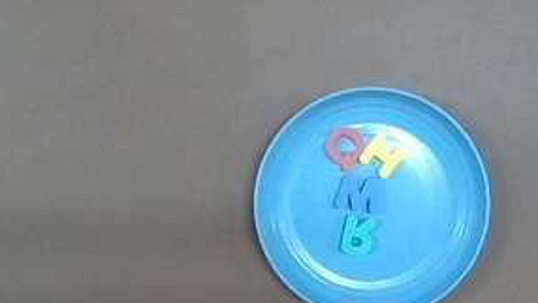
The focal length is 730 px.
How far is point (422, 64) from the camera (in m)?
0.623
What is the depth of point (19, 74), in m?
0.634
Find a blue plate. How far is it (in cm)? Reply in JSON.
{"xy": [429, 256], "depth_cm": 62.8}
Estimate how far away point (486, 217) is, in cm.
60.8
